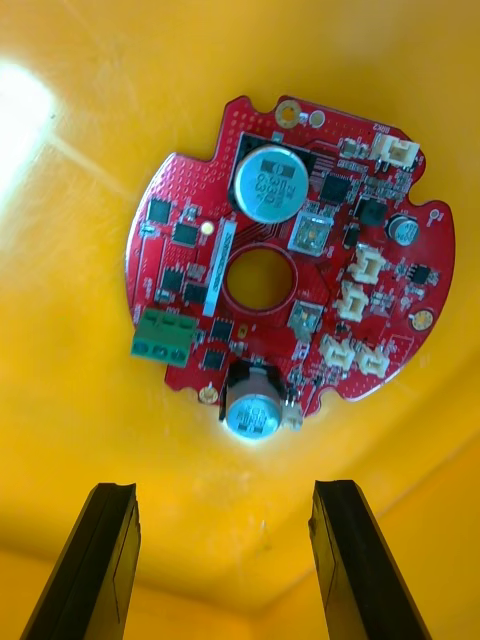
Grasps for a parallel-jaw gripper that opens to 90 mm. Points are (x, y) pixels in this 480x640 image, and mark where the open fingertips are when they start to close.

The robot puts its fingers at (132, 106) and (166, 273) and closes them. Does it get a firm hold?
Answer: No

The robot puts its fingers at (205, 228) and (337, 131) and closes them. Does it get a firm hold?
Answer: Yes

